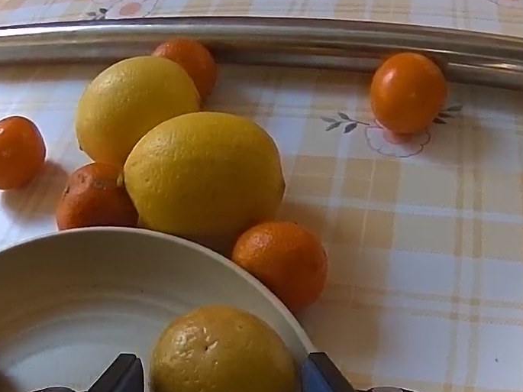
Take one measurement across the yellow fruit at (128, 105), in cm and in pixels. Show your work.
Actual size: about 5.9 cm
Edges: (78, 142), (181, 68)
Size in the image = sqrt((181 - 78)^2 + (142 - 68)^2) = 127 px
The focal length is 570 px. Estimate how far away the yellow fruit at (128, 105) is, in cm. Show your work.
Depth = focal length * actual size / size in the image = 570 * 5.9 / 127 = 26.5 cm
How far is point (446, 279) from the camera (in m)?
0.21
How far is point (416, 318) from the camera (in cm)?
20.5
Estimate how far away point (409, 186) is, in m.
0.24
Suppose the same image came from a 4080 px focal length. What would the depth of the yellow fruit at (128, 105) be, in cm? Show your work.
Depth = focal length * actual size / size in the image = 4080 * 5.9 / 127 = 189.5 cm
